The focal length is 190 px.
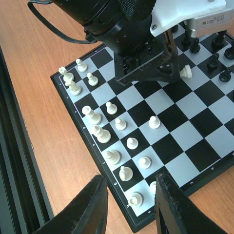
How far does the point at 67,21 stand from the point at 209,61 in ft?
0.993

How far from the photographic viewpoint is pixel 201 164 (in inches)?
9.29

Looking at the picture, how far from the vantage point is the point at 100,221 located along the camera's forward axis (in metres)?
0.078

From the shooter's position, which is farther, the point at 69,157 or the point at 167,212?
the point at 69,157

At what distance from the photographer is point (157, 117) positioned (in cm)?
27.1

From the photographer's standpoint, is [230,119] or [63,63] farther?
[63,63]

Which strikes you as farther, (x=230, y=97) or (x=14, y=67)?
(x=14, y=67)

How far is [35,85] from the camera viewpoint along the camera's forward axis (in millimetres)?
368

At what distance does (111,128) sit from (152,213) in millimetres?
125

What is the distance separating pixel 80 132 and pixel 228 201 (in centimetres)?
22.0

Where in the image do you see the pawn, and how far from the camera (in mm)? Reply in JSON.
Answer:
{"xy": [186, 72], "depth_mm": 281}

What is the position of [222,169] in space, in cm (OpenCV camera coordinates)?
(13.2, 6.5, 22.9)

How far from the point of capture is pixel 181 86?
279 mm

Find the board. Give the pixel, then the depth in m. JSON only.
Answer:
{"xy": [207, 166], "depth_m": 0.234}

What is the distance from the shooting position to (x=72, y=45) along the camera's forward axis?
382 mm

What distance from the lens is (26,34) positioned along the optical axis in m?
0.424

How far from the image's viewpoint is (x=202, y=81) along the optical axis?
27.4cm

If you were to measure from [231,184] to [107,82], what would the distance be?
22.9 cm

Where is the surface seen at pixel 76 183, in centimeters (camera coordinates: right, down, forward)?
(-5.9, 9.7, 28.4)
